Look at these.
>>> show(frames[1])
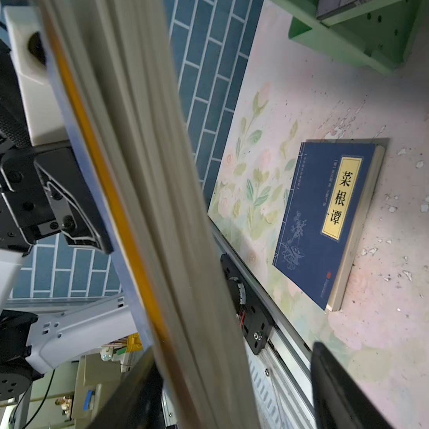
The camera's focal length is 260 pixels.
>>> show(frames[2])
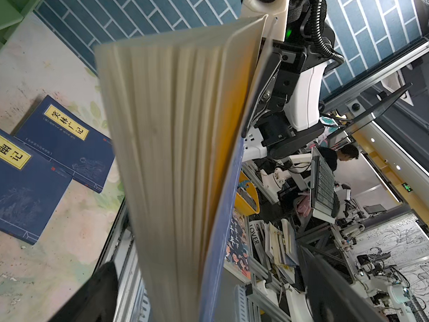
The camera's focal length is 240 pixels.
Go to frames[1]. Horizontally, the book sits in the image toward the right.
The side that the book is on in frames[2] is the left.
